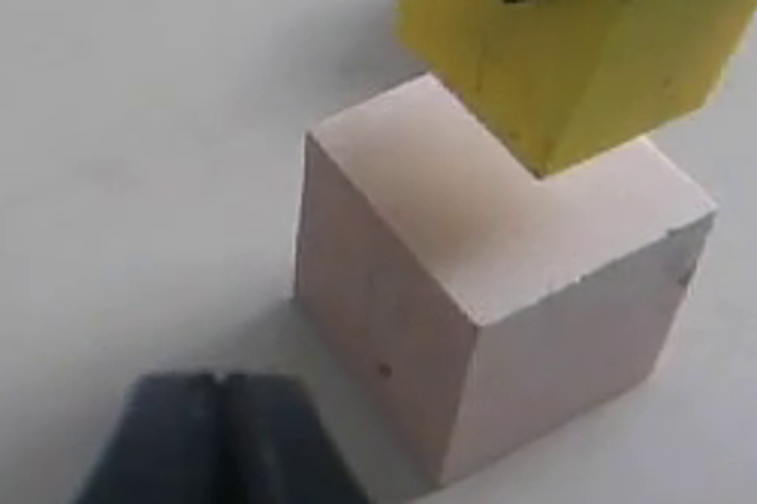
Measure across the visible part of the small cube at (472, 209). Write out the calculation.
Actual span ≈ 11.3 cm
Endpoints: (386, 94), (612, 396)
Apparent span = √((612 − 386)² + (396 − 94)²) = 377 px
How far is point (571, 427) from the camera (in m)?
0.438
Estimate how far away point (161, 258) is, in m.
0.477
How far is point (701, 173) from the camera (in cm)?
50.9
